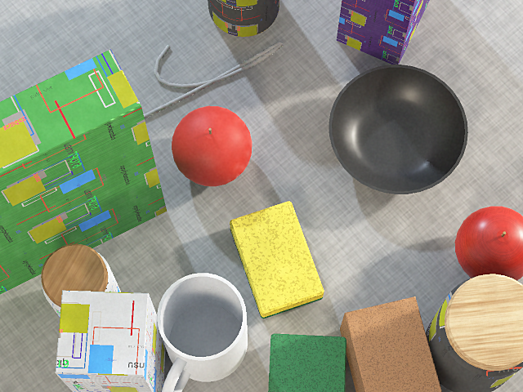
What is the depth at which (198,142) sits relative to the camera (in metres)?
1.154

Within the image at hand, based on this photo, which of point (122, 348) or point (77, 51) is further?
point (77, 51)

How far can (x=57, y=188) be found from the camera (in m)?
1.010

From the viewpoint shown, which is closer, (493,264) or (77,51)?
(493,264)

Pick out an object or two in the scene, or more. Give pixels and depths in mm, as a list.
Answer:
- bowl (398,129): 1230 mm
- mug (202,329): 1166 mm

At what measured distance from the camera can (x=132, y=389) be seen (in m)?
1.032

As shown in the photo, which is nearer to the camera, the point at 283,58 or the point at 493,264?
the point at 493,264

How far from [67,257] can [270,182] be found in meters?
0.241

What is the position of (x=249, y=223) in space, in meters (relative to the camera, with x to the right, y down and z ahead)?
(-0.011, 0.026, 1.176)

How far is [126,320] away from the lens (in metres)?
0.976

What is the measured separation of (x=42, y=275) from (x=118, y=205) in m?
0.102

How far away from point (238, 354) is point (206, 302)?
0.276 ft

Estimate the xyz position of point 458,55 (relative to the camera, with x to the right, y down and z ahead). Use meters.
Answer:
(0.203, -0.145, 1.259)

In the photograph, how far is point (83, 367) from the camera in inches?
37.95

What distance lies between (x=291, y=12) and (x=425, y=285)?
1.045 feet

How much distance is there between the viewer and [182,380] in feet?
3.689

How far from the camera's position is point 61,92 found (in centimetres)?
94.8

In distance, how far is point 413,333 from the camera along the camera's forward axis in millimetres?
1095
